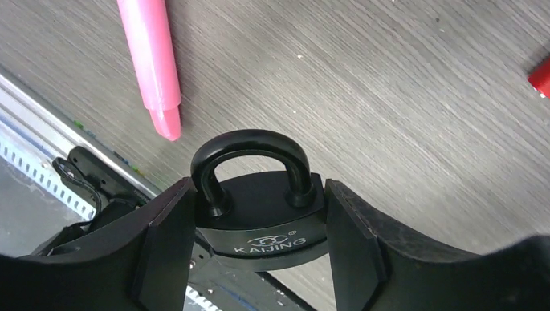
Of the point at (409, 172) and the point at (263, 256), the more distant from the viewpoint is the point at (409, 172).
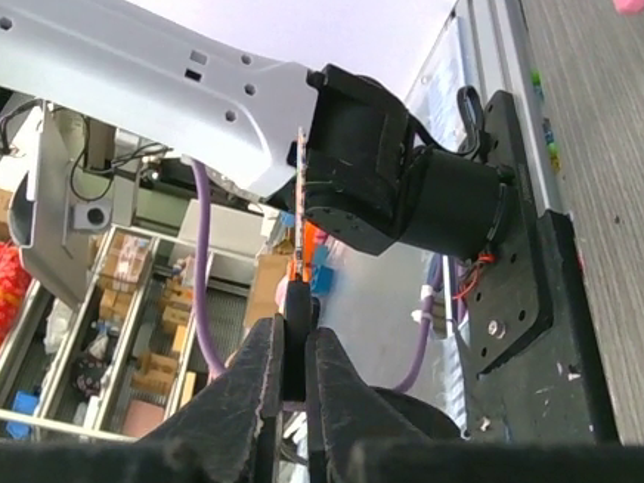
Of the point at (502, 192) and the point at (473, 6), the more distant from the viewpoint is the point at (473, 6).
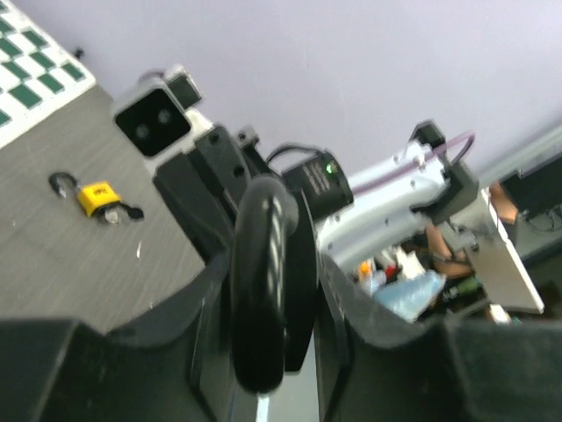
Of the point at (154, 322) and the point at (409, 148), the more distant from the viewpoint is the point at (409, 148).
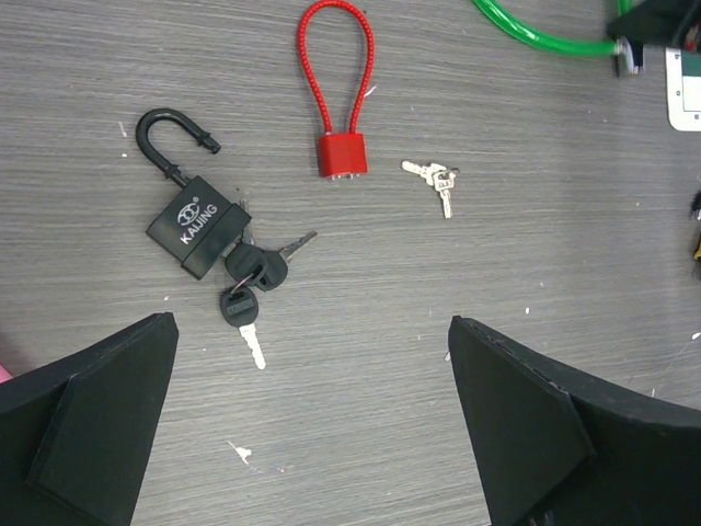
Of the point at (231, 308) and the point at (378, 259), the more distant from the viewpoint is the point at (378, 259).
